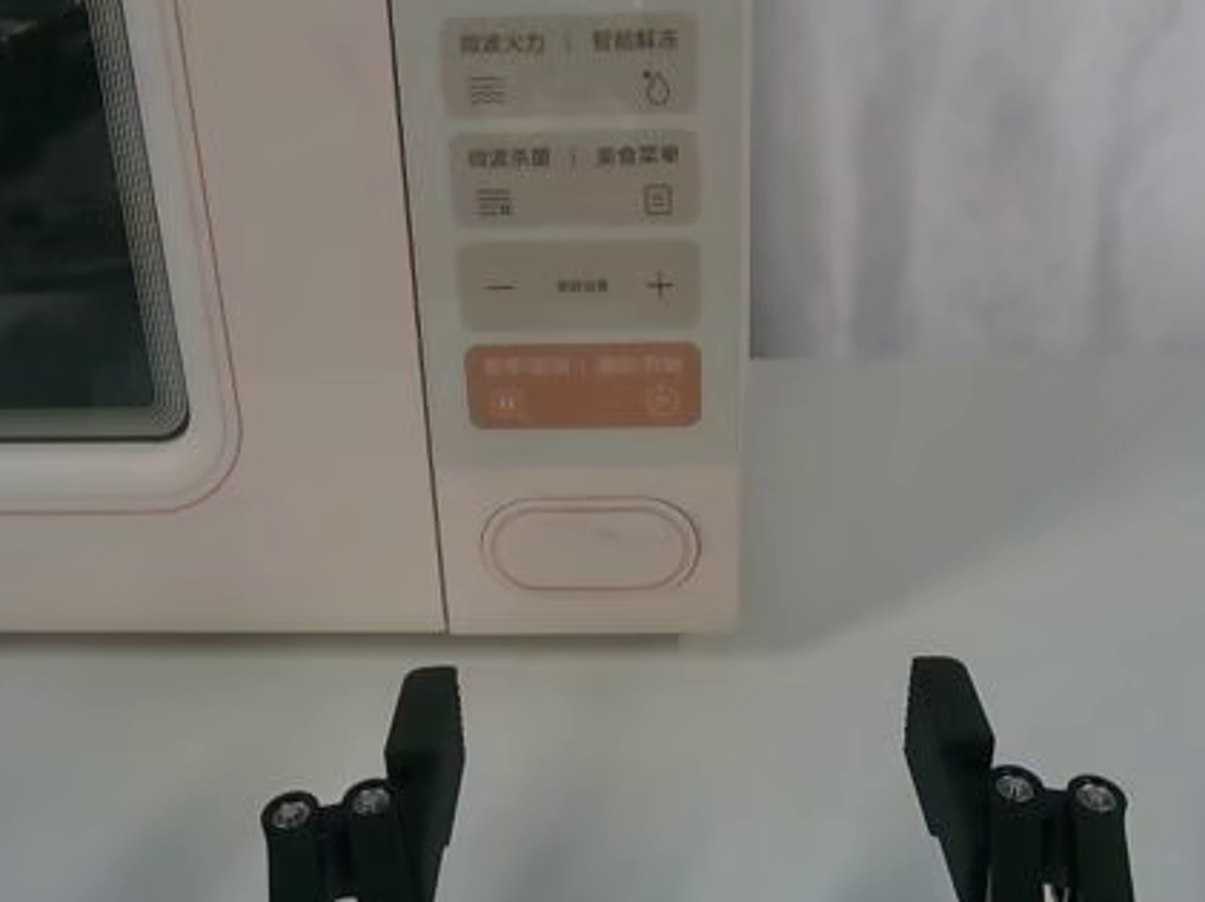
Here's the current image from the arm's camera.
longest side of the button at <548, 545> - 2 inches.
